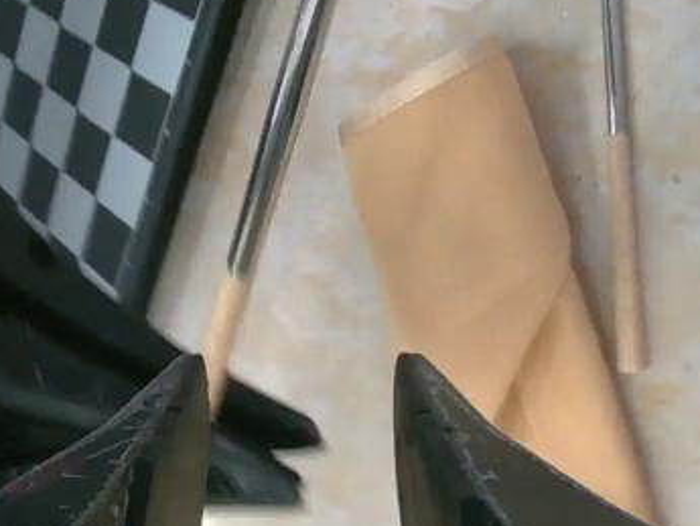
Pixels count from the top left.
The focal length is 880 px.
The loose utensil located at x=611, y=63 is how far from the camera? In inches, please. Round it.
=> 12
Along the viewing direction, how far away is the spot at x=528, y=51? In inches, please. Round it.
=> 13
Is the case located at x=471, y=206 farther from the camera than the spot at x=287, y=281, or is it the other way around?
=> spot at x=287, y=281
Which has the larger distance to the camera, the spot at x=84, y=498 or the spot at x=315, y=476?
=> spot at x=315, y=476
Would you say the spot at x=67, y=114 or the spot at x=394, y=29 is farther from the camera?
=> spot at x=67, y=114
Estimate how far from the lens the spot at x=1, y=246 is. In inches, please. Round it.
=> 8
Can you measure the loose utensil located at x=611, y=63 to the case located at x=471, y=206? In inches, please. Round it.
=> 3
